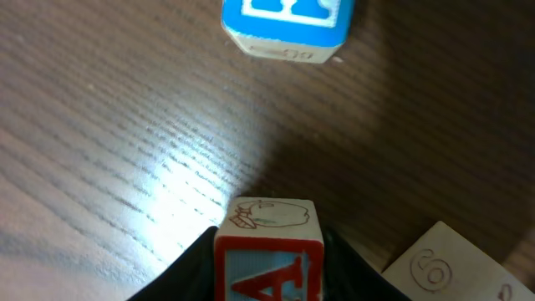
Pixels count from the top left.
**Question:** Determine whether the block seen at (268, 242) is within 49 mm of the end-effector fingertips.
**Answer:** yes

